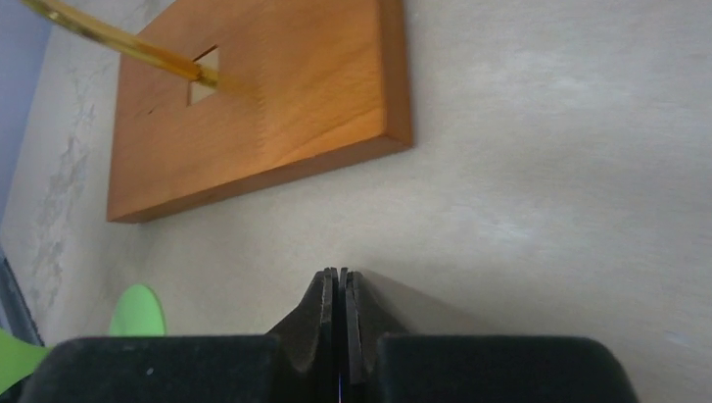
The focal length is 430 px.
If I'm looking through this camera, how far away is the point at x=360, y=112?

That's 142 mm.

If I'm looking through this camera, how far away is the point at x=51, y=109?

That's 449 mm.

If I'm looking through this camera, how far away is the point at x=250, y=276?

That's 196 mm.

If I'm looking through this camera, how far away is the point at x=515, y=184?

That's 126 mm.

